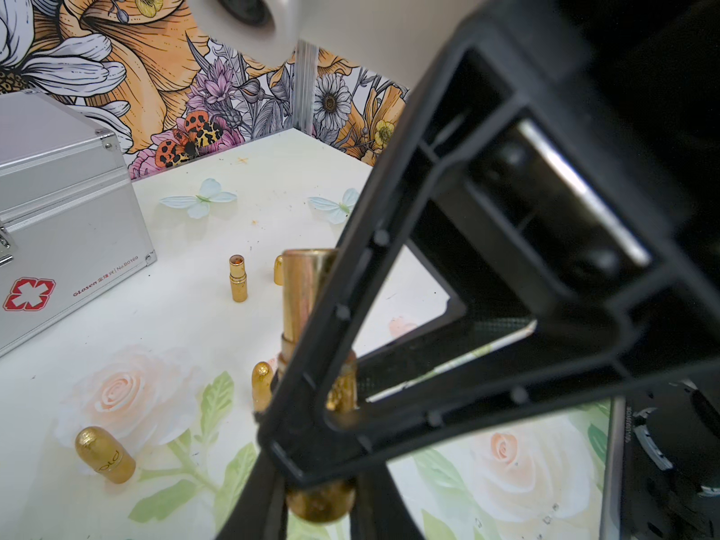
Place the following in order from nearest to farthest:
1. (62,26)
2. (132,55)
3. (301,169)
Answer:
(62,26) → (132,55) → (301,169)

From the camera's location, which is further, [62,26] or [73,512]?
[62,26]

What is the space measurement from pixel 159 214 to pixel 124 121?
0.17 metres

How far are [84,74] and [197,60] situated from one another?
18.6 centimetres

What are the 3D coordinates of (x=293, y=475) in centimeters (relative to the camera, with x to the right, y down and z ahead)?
(-1.4, 3.8, 6.0)

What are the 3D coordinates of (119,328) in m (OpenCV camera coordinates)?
(-0.267, 0.061, 0.306)

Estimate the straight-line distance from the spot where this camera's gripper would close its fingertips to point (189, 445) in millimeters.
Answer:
230

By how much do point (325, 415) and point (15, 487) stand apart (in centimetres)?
32.3

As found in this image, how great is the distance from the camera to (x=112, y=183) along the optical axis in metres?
0.28

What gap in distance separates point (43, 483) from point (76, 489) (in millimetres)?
27

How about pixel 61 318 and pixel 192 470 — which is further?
pixel 61 318

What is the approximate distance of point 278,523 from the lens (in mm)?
57

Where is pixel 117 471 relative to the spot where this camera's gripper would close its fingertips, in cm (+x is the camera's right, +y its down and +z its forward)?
(-17.1, 9.6, 11.6)

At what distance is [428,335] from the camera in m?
0.09

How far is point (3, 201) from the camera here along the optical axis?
212 millimetres

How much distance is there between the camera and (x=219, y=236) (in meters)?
0.43

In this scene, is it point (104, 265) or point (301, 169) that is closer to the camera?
point (104, 265)

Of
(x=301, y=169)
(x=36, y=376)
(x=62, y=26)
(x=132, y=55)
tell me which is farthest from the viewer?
(x=301, y=169)

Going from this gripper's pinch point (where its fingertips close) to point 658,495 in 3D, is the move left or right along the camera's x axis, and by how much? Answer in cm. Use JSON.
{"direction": "right", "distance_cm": 27.4}

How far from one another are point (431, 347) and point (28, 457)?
1.114ft

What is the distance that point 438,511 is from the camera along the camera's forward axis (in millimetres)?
268

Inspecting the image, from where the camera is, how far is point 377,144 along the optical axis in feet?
2.36

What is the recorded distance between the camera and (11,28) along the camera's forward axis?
307 millimetres

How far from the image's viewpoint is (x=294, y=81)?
73.2 cm

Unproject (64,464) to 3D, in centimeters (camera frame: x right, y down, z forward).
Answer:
(-24.0, 14.9, 22.2)

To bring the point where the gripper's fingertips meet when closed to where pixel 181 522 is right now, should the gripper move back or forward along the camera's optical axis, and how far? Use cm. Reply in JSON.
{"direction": "forward", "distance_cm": 12.4}

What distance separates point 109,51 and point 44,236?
32.0 cm
